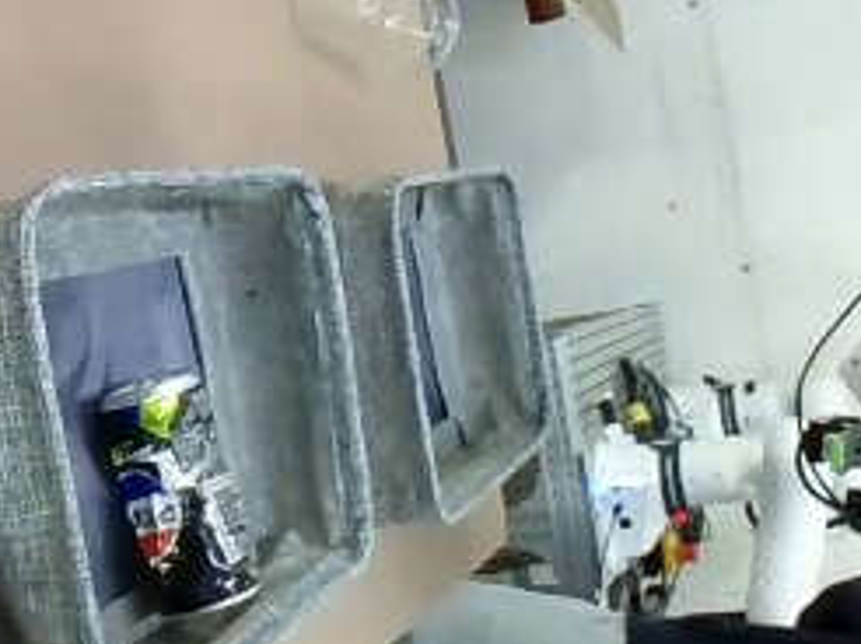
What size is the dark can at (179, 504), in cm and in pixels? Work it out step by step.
Real size ≈ 11.1 cm
Edge pixels: (143, 384), (213, 612)
Size in the image = √((213 − 143)² + (612 − 384)²) = 239 px
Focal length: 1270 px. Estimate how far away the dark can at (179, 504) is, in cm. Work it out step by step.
Distance = focal length × real size ÷ size in the image = 1270 × 11.1 ÷ 239 = 59.0 cm
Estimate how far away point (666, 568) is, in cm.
228.5
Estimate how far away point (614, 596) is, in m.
2.13
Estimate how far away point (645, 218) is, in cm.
351.9
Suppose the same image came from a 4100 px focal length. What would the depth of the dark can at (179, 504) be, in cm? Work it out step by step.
Distance = focal length × real size ÷ size in the image = 4100 × 11.1 ÷ 239 = 190.4 cm
